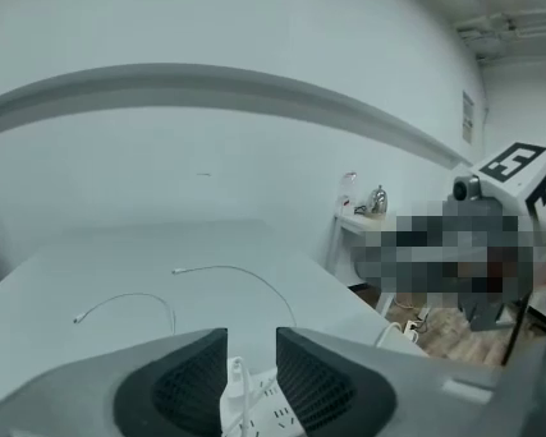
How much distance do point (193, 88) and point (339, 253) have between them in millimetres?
1375

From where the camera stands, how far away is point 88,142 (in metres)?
0.704

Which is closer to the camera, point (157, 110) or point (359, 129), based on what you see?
point (157, 110)

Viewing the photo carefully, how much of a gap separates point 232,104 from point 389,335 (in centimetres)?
112.7

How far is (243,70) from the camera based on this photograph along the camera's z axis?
785mm

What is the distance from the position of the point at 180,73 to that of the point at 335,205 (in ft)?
3.898

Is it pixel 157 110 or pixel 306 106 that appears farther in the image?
pixel 306 106

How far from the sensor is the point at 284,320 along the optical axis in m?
0.348

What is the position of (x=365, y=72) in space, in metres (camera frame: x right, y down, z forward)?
(0.567, -0.896, 0.992)

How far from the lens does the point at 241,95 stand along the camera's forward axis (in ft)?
3.071

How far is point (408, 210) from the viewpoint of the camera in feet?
5.406

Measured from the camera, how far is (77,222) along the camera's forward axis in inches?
29.48

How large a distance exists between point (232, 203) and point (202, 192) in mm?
173

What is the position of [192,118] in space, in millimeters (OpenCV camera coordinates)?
(-396, -517, 880)

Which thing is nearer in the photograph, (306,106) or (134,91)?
(134,91)

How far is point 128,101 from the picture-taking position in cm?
74.0

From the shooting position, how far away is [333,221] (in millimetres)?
1337

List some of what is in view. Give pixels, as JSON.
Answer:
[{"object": "charger", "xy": [233, 377]}]
